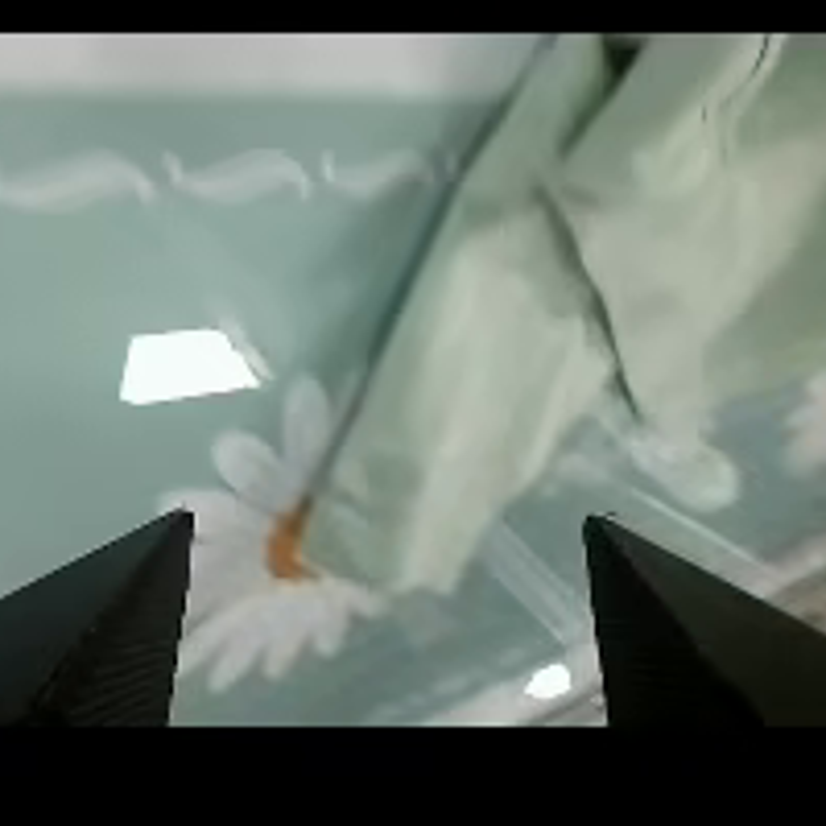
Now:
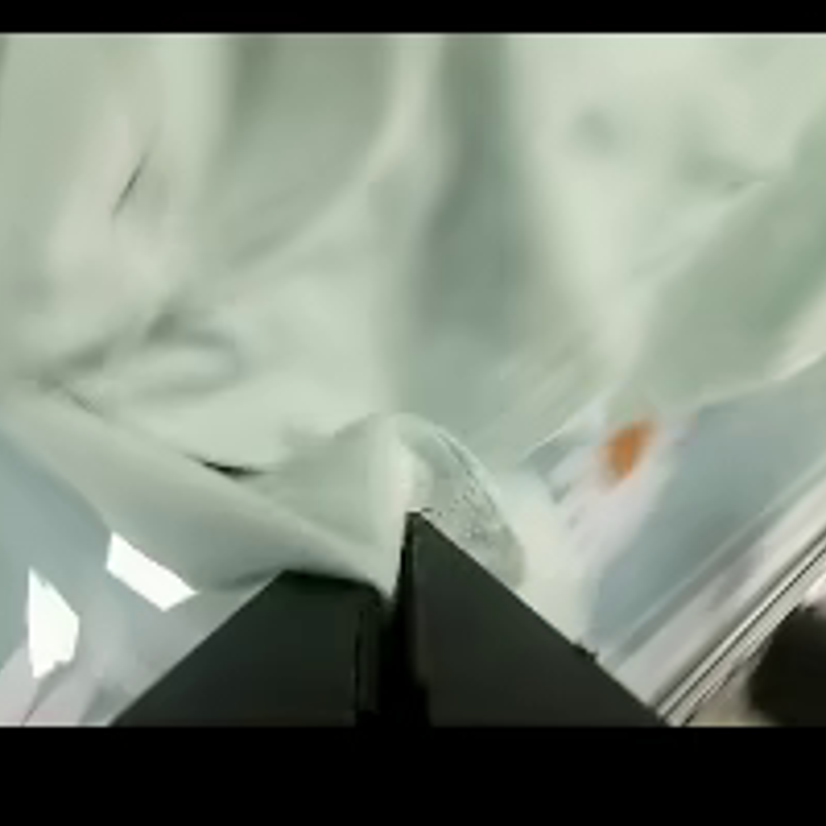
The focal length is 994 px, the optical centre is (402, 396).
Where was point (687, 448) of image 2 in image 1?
out of view
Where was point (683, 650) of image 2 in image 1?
[819, 567]
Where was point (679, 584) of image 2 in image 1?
out of view
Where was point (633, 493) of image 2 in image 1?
out of view
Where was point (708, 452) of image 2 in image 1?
out of view
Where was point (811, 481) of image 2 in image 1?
out of view
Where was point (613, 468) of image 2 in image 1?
out of view
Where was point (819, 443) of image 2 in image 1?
out of view
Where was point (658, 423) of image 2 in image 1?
out of view
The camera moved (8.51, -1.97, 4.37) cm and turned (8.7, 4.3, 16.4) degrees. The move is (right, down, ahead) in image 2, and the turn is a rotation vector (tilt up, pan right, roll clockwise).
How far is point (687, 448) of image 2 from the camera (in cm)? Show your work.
Match in image 1: out of view, so can't triangulate
Depth by eye ≈ 50.0 cm
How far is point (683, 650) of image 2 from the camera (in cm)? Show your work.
Match in image 1: (819, 567)
Lens distortion: small
Without the rotation = (819, 567) rotated by (-8.7, -4.3, -16.4) degrees = (797, 602)
Parallax in x = 797 - 683 = 114 px
Pixels from centre = 797 - 402 = 395 px
Depth = (focal length * move right - pixels from centre * move ahead) / parallax = (994 * 8.51 - 395 * 4.37) / 114 = (8458.94 - 1726.15) / 114 = 6732.79 / 114 = 59.1 cm
